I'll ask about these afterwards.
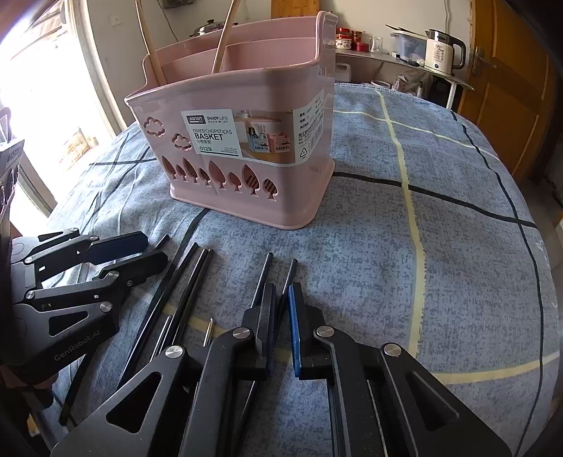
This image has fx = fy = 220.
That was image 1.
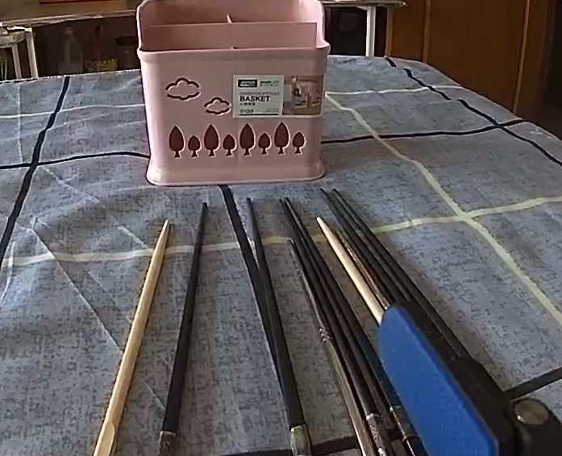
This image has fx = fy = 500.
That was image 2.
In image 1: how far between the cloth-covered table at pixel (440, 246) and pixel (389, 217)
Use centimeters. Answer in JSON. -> {"value_cm": 4.7}
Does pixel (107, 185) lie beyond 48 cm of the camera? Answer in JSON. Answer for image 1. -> {"value": false}
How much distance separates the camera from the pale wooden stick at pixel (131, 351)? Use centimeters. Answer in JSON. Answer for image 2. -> {"value_cm": 23.3}
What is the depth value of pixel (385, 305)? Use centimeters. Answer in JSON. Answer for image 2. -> {"value_cm": 27.7}
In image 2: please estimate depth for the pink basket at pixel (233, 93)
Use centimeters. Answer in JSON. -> {"value_cm": 36.2}
